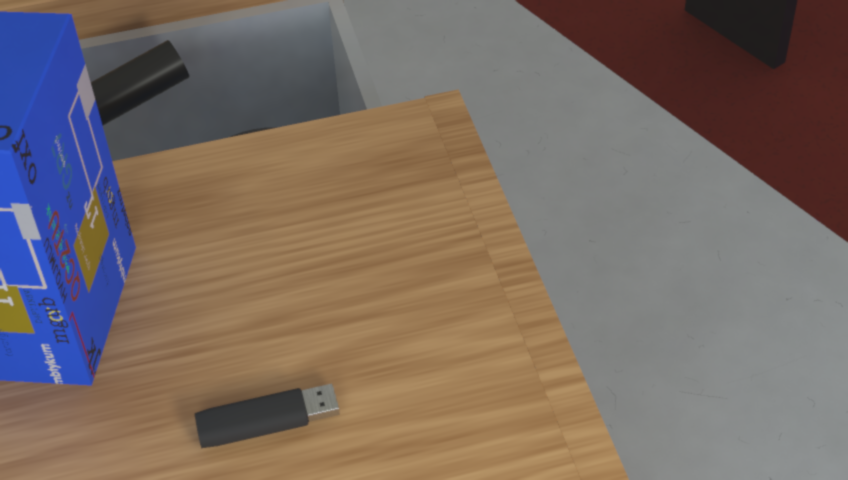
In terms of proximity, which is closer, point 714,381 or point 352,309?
point 352,309

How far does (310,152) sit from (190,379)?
5.16 inches

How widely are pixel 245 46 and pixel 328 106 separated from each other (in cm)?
7.0

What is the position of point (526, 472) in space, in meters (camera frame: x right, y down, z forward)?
(0.037, 0.083, 0.499)

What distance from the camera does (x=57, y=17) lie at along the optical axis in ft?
1.604

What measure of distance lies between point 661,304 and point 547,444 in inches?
20.59

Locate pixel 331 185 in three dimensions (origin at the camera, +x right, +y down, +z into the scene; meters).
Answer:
(-0.040, -0.024, 0.602)

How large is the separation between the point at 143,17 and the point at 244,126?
95mm

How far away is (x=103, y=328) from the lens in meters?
0.542

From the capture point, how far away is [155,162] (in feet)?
2.022

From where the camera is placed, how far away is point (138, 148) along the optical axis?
807mm

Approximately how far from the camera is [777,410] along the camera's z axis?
0.945 metres

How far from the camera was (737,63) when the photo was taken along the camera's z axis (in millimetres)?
2575

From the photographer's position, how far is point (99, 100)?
69.6 cm

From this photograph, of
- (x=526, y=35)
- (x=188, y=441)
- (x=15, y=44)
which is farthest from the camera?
(x=526, y=35)

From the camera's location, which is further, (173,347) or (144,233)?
(144,233)

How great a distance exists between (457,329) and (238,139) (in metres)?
0.149

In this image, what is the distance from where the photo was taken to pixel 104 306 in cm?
54.2

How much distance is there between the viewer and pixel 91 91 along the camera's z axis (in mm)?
516

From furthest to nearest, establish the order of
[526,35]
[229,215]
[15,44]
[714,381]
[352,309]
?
[526,35] > [714,381] > [229,215] > [352,309] > [15,44]

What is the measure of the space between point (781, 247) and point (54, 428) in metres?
0.670

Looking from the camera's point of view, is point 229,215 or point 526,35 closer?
point 229,215

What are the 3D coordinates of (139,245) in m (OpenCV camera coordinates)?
(-0.119, 0.002, 0.582)
